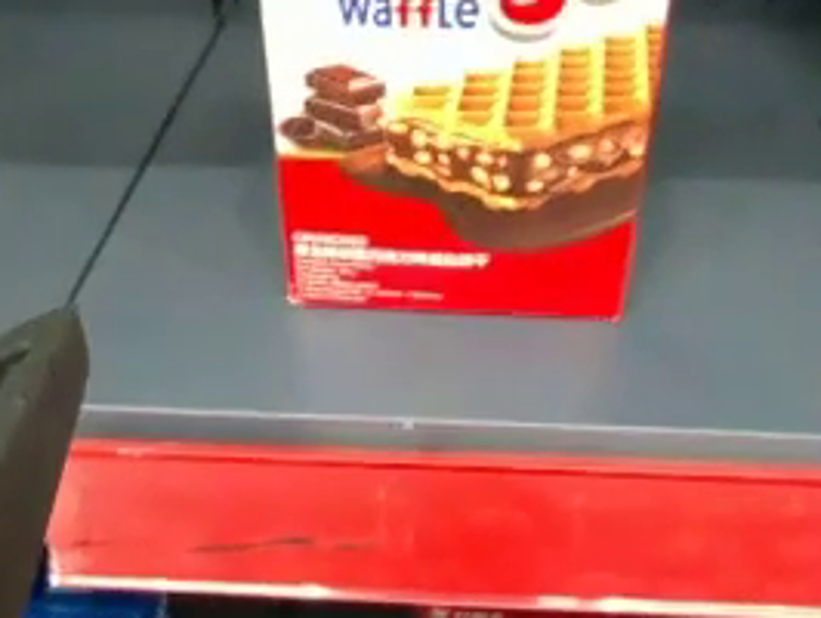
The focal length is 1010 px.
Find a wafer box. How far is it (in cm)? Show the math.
Position in the image: (470, 69)
Edge pixels: (266, 71), (662, 71)
Span in the image = 662 − 266 = 396 px
Actual span ≈ 10.9 cm
Distance = focal length × actual span ÷ span in the image = 1010 × 10.9 ÷ 396 = 27.8 cm
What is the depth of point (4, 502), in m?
0.098
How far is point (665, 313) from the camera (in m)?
0.320
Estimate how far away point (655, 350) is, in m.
0.306
